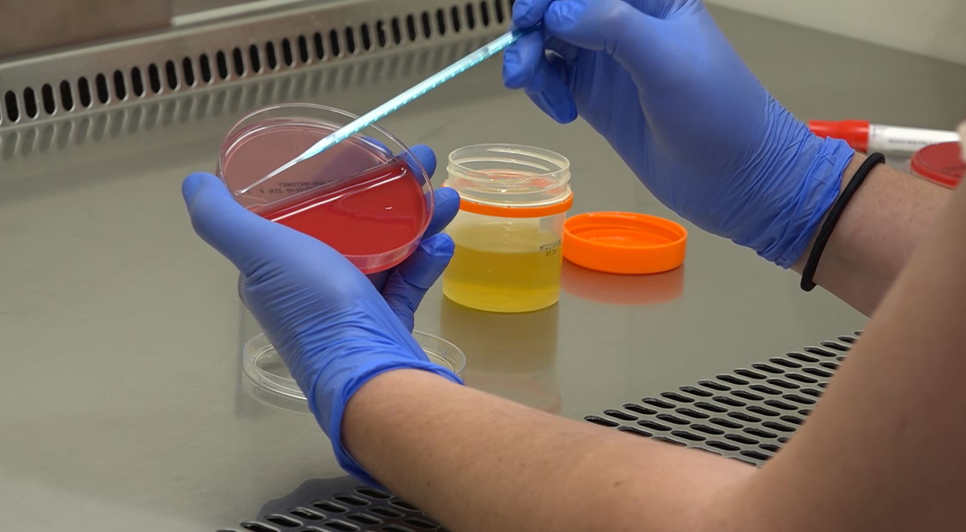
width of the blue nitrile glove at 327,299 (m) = 0.093
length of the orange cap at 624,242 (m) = 0.059
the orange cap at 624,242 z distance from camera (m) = 0.866
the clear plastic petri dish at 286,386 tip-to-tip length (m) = 0.092
